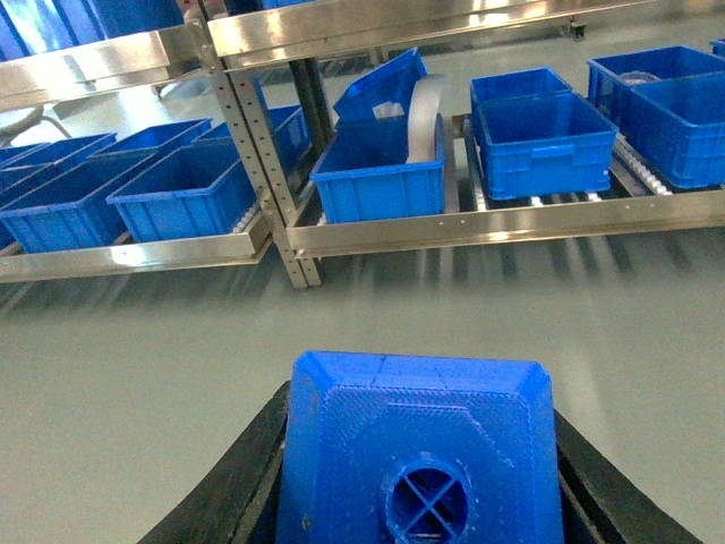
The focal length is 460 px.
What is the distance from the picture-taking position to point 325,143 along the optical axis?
6.421ft

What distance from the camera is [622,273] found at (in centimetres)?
145.8

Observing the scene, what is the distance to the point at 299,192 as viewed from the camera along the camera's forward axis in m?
1.717

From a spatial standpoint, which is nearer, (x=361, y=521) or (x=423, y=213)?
(x=361, y=521)

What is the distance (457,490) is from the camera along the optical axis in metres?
0.066

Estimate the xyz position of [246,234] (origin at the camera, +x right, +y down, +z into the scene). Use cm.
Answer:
(-37.4, -14.3, 134.7)

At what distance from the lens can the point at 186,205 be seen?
1348 millimetres

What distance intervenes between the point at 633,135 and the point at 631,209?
0.436 metres

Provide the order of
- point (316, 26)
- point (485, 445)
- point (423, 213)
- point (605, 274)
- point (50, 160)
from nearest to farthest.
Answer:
point (485, 445) → point (316, 26) → point (423, 213) → point (605, 274) → point (50, 160)

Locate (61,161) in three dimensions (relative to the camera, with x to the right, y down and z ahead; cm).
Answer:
(-136.8, -53.2, 199.2)

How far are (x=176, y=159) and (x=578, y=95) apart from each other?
56.63 inches

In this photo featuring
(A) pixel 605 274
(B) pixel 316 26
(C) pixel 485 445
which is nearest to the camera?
(C) pixel 485 445

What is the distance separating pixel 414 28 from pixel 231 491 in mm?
1028

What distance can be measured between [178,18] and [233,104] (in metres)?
0.301

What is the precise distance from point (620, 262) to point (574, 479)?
162.6cm

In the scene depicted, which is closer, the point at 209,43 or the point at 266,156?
the point at 209,43

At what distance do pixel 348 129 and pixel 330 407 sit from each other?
1654 mm

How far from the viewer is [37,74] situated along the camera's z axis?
1.073m

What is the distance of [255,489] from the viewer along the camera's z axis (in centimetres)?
6.7

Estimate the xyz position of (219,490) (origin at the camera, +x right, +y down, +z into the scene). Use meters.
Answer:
(-0.021, 0.028, 0.061)

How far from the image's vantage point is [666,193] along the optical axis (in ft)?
3.889

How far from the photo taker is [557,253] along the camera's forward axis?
158.3 centimetres

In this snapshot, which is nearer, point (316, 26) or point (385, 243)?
point (316, 26)
